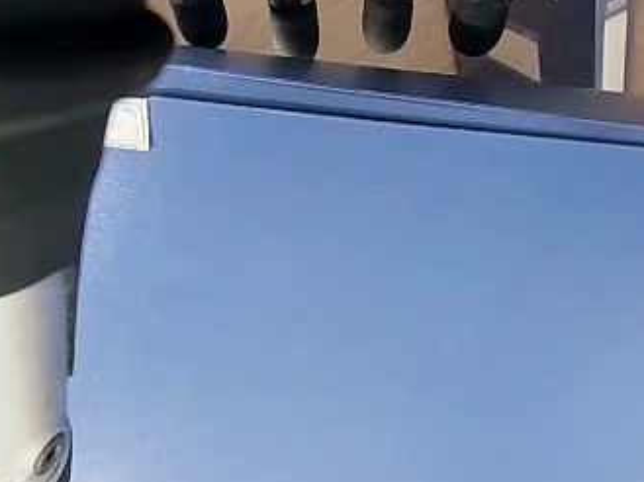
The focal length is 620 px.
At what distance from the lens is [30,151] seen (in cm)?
5.7

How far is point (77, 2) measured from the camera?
0.170 ft

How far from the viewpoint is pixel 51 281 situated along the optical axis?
2.79 inches

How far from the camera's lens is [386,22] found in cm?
17.0

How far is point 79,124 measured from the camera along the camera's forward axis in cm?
6.0

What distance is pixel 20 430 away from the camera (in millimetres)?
83

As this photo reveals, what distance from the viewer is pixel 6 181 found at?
5.7cm
